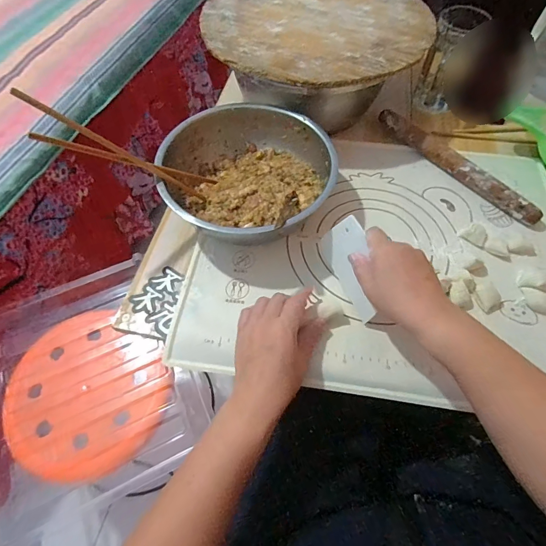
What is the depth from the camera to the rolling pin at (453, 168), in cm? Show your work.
Edge pixels: (379, 113), (539, 221)
True span across the view: about 29.7 cm
Span in pixels = sqrt((539 - 379)^2 + (221 - 113)^2) = 193 px
Focal length: about 360 px
Depth = focal length * true span / span in pixels = 360 * 29.7 / 193 = 55.4 cm
